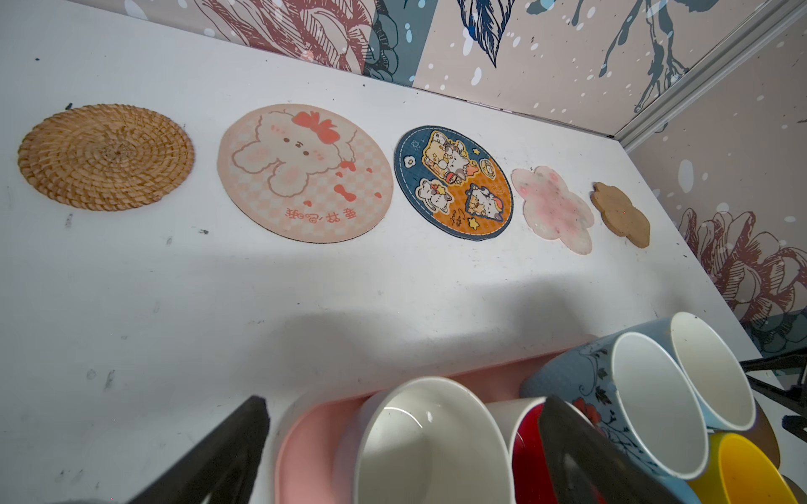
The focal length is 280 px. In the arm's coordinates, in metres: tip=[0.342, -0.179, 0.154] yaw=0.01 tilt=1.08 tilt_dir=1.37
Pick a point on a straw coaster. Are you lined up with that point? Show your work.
Straw coaster: at (107, 158)
Going straight down, the gripper lands at: (332, 424)
Offset right in the image ≈ -0.207 m
Offset up in the image ≈ 0.174 m
Image right, in the arm's axes = (cos(yaw), sin(yaw)) = (cos(0.01), sin(0.01)) = (1.000, 0.010)
Image up, in the arm's axes = (-sin(yaw), cos(yaw)) = (-0.010, 1.000)
Move = offset right × image right + offset up × image up = -0.207 × (1.000, 0.010) + 0.174 × (-0.010, 1.000) = (-0.209, 0.172) m
Goal = tip + move = (0.342, -0.179) + (-0.209, 0.172) = (0.133, -0.007) m
Length of the move = √((-0.209)² + 0.172²) = 0.271 m
Lined up (within 0.02 m)? 0.271 ≥ 0.02, so no
